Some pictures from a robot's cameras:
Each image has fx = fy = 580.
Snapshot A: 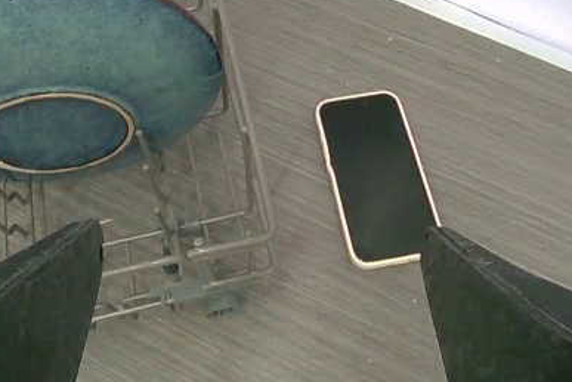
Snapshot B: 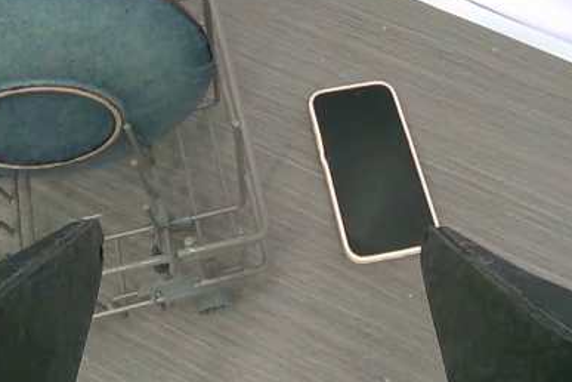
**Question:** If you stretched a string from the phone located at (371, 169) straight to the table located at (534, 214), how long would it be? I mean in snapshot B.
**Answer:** Approximately 13.4 centimeters.

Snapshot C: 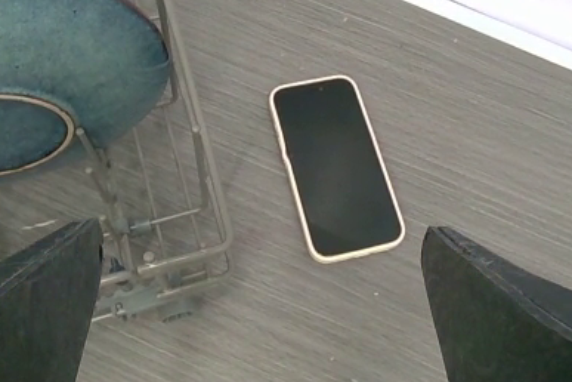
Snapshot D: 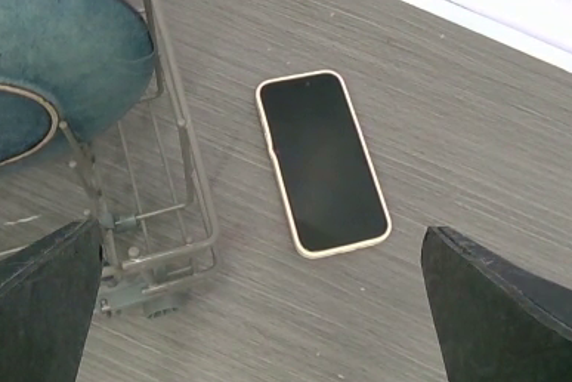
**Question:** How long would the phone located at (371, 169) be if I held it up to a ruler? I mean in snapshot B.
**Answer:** I'd put the phone located at (371, 169) at 15.2 centimeters.

